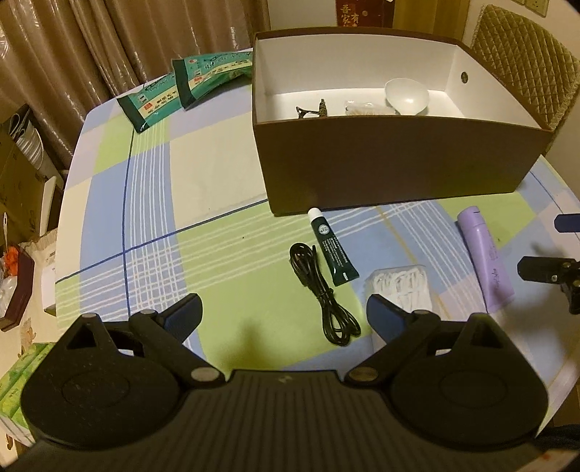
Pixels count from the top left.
lens-to-table near column 152, row 188 distance ... 32.2 centimeters.
the point at column 456, row 103 to the table near column 152, row 188 straight line ... 51.0 centimeters.
farthest of the point at column 69, row 109 and the point at column 288, row 121 ... The point at column 69, row 109.
